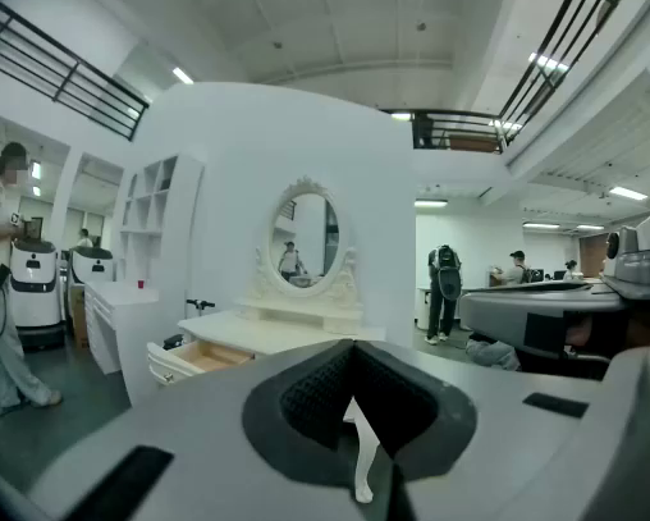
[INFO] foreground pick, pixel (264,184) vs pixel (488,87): Pixel (264,184).
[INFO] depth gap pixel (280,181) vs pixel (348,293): 18.3 centimetres.
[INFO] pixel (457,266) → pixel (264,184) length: 258.5 centimetres.
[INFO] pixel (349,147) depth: 104.8 centimetres.
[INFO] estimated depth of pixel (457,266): 231.9 centimetres.
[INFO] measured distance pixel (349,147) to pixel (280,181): 48.4 centimetres.
